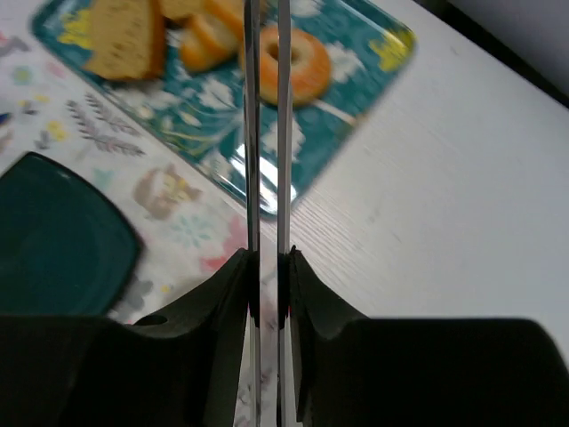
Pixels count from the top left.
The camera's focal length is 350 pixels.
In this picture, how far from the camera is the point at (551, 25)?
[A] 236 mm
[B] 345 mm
B
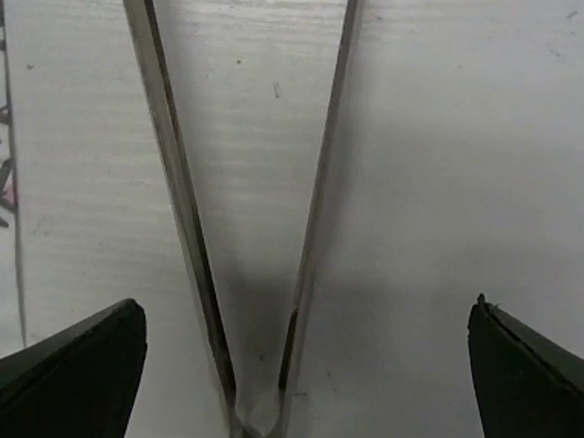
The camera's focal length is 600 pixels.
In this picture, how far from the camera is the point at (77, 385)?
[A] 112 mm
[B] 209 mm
A
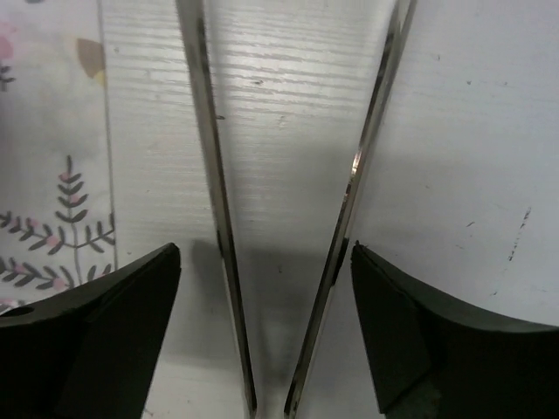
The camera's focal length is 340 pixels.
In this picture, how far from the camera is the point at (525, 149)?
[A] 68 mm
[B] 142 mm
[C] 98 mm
B
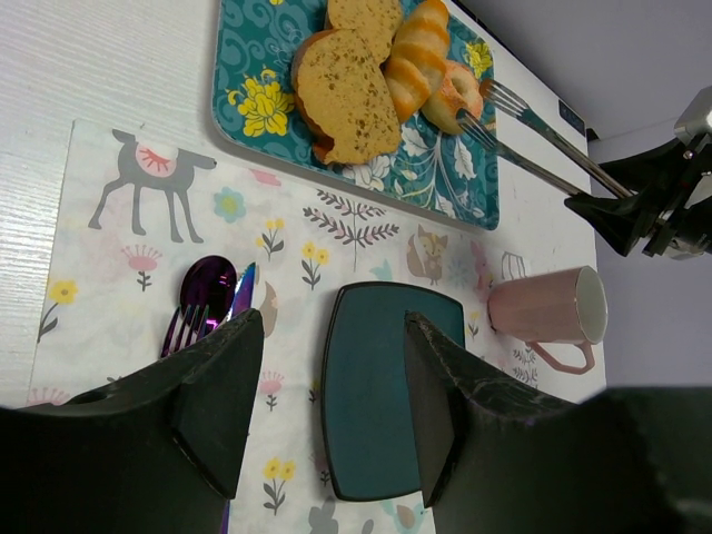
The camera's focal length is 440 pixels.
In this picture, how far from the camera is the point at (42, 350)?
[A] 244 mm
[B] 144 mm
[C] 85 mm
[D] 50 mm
A
